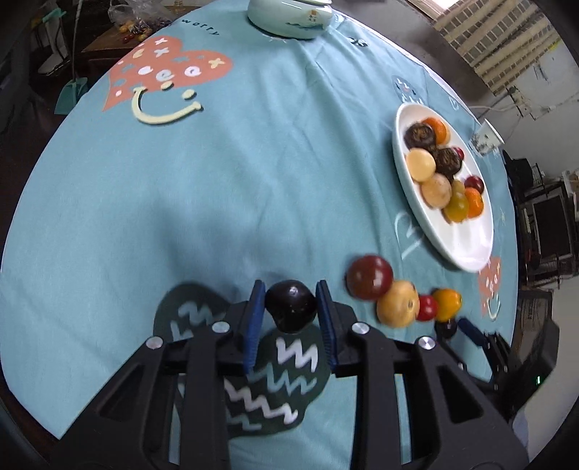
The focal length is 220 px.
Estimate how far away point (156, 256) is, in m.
0.135
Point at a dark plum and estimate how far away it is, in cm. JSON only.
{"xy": [290, 306], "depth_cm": 11.7}
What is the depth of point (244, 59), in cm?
20.2
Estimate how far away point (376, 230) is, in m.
0.199
